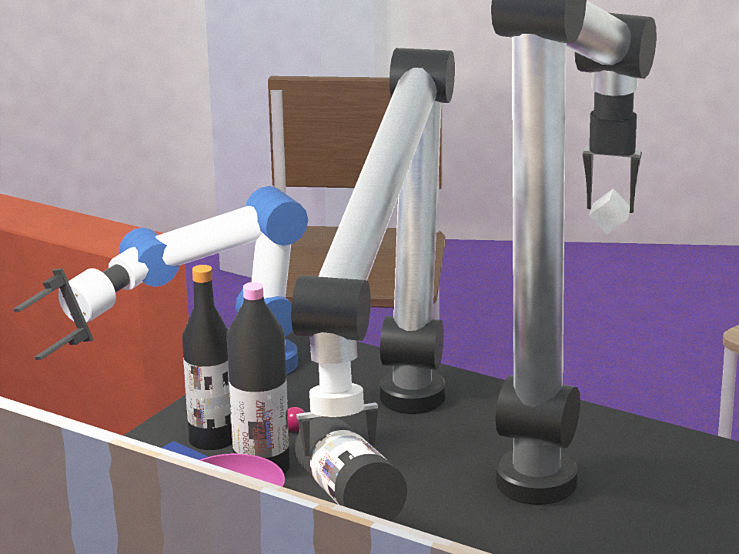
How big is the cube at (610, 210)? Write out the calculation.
Actual size ≈ 5.8 cm
Opposite edges: (597, 223), (623, 199)
Size in pixels = sqrt((623 - 597)^2 + (223 - 199)^2) = 35 px
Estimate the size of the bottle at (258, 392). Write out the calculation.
Actual size ≈ 27.6 cm
Opposite edges: (253, 282), (261, 456)
Size in pixels = sqrt((261 - 253)^2 + (456 - 282)^2) = 174 px
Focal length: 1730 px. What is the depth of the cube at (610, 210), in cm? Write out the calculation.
Depth = focal length * actual size / size in pixels = 1730 * 5.8 / 35 = 286.7 cm
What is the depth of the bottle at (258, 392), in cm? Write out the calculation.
Depth = focal length * actual size / size in pixels = 1730 * 27.6 / 174 = 274.4 cm
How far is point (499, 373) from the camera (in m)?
4.59
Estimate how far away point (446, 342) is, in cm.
476.6
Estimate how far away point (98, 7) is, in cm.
523.7
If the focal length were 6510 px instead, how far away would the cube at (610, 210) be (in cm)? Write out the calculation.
Depth = focal length * actual size / size in pixels = 6510 * 5.8 / 35 = 1078.8 cm
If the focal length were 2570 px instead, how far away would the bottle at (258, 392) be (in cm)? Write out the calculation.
Depth = focal length * actual size / size in pixels = 2570 * 27.6 / 174 = 407.7 cm
